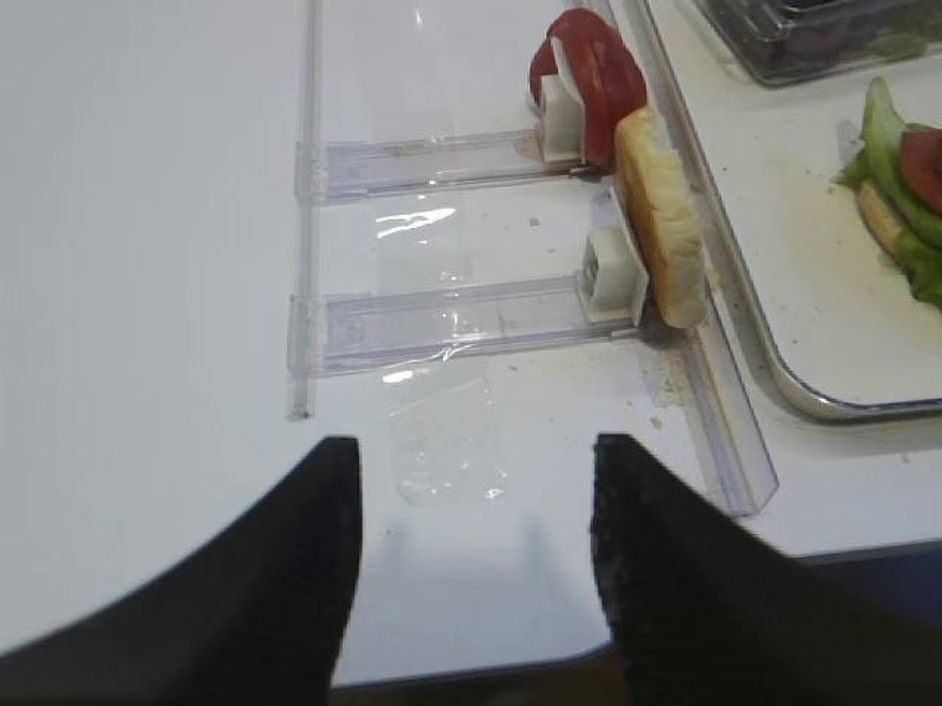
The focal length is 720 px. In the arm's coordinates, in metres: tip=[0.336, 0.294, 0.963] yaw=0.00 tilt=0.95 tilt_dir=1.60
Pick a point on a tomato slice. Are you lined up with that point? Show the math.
Tomato slice: pixel (920, 153)
Going straight down, the gripper lands at: (492, 647)
Offset right in the picture ≈ 0.196 m
Offset up in the picture ≈ 0.192 m
Picture right, in the arm's axes = (cos(yaw), sin(yaw)) = (cos(0.00), sin(0.00)) = (1.000, 0.000)
Picture up, in the arm's axes = (-sin(yaw), cos(yaw)) = (0.000, 1.000)
Move = offset right × picture right + offset up × picture up = 0.196 × (1.000, 0.000) + 0.192 × (0.000, 1.000) = (0.196, 0.192) m
Target = tip + move = (0.336, 0.294) + (0.196, 0.192) = (0.532, 0.486) m
Length of the move = √(0.196² + 0.192²) = 0.274 m
Lined up (within 0.02 m)? 0.274 ≥ 0.02, so no
